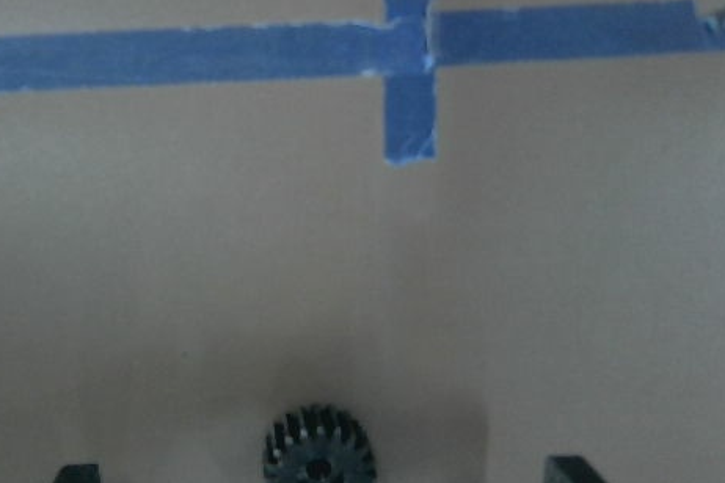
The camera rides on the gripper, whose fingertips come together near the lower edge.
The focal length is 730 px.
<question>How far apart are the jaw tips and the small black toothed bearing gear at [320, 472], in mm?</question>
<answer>17mm</answer>
